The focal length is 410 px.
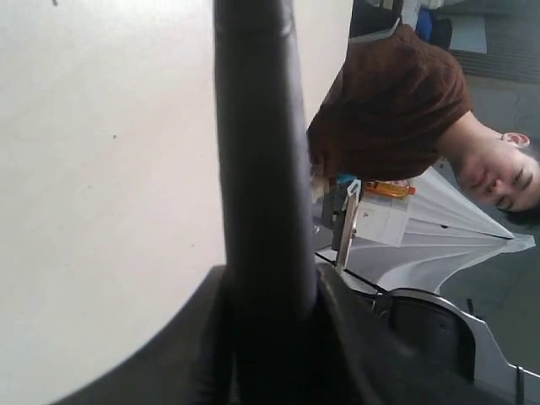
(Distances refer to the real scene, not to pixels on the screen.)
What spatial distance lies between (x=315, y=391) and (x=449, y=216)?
2.297m

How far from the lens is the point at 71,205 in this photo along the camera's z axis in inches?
5.64

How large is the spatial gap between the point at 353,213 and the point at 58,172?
1576 mm

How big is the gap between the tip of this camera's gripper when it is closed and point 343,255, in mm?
1693

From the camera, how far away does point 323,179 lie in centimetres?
122.3

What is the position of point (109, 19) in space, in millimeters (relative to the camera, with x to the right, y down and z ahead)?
(-54, -55, 141)

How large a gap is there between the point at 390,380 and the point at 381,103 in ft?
2.985

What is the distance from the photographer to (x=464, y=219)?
219.5cm

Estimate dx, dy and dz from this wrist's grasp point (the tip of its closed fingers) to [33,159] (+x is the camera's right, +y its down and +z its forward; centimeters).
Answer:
(-7.1, -3.9, 0.4)

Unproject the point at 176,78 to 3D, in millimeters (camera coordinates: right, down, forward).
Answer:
(-42, -48, 189)

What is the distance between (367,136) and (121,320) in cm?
88.9

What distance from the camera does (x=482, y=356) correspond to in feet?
0.949

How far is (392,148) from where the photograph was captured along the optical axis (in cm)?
102.4

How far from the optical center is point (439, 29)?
308.6 cm

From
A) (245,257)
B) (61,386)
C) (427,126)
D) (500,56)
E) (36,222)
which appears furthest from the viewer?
(500,56)

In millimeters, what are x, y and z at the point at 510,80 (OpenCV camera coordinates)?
(1756, -748, 3040)

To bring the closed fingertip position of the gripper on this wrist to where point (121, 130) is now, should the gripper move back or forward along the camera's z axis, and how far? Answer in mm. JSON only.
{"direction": "forward", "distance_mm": 40}

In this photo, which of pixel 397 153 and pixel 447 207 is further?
pixel 447 207

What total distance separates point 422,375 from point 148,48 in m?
0.148

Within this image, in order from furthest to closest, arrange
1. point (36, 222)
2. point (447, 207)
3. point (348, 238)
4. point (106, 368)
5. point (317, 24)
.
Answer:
point (447, 207) → point (348, 238) → point (317, 24) → point (106, 368) → point (36, 222)

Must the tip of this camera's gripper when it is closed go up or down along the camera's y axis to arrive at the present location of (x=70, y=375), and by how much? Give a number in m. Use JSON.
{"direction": "down", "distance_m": 0.043}

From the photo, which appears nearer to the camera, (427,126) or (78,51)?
(78,51)

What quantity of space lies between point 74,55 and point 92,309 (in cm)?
9.8

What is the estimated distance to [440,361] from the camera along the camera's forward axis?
289 millimetres

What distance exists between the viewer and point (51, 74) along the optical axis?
0.406ft

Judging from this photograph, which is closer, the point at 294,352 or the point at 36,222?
the point at 294,352

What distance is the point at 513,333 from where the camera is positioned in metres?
3.114
